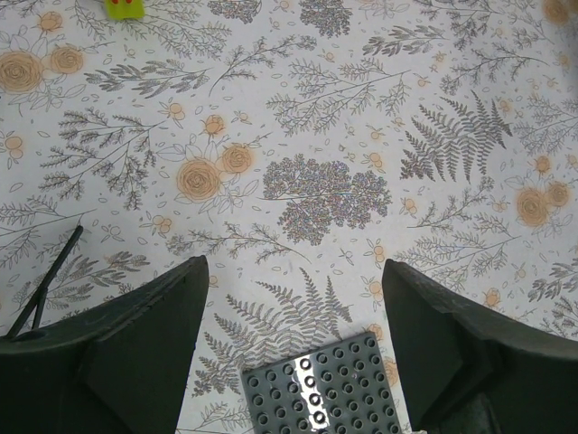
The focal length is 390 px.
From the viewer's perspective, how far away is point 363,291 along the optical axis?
37.6 cm

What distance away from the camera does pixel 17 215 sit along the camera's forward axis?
32.9 cm

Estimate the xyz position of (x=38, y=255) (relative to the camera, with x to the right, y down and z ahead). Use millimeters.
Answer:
(-209, 32, 327)

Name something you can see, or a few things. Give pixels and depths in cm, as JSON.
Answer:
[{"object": "desk", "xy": [456, 90], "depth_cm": 43.6}, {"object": "brush", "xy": [44, 285], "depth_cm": 29.1}]

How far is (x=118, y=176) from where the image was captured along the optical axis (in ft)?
1.148

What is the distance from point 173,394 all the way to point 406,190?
339mm

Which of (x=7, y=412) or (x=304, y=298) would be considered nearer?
(x=7, y=412)

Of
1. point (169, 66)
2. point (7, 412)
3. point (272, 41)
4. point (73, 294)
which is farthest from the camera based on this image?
point (272, 41)

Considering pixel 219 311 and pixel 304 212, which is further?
pixel 304 212

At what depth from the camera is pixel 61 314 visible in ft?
1.059

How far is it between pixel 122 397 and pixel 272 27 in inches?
15.69

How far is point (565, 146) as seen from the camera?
1.492 feet

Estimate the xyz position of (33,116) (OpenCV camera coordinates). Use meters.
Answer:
(-0.223, -0.088, 0.344)

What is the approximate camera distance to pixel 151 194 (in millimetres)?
353

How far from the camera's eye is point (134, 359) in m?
0.087

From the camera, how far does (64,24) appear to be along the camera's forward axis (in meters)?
0.362

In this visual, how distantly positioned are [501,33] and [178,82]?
38.6 cm

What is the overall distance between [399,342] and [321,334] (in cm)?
25.0
